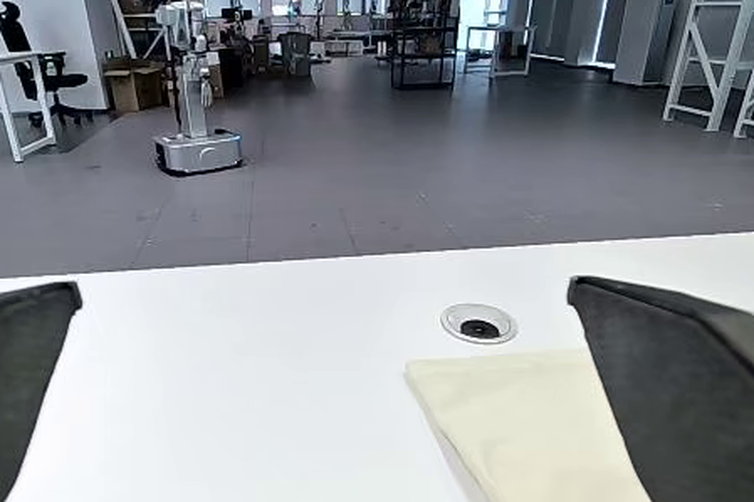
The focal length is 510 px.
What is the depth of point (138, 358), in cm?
38.8
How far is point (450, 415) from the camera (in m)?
0.33
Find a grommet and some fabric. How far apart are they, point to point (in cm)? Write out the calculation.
Grommet: pixel (484, 324), depth ≈ 42.9 cm
Fabric: pixel (524, 425), depth ≈ 32.4 cm
Gap across the image ≈ 5.5 cm
Depth gap = 42.9 − 32.4 = 10.5 cm
Straight-line distance = √(gap across the image² + depth gap²) = √(5.5² + 10.5²) = 11.9 cm
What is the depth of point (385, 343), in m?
0.41
